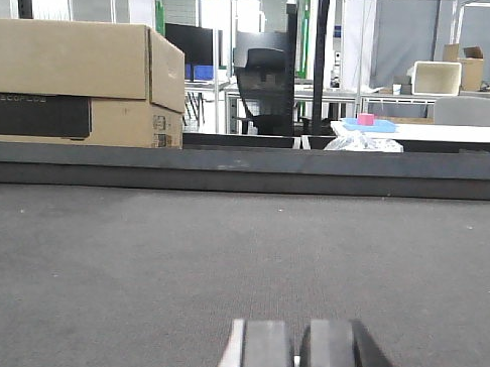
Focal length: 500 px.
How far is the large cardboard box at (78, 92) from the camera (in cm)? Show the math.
Physical size ≈ 21.1 cm
Edge pixels: (76, 143), (81, 22)
Size in pixels = √((81 - 76)² + (143 - 22)²) = 121 px
Depth = focal length × physical size / size in pixels = 500 × 21.1 / 121 = 87.2 cm
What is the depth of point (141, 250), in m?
0.65
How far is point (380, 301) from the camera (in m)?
0.52
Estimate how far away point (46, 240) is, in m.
0.68
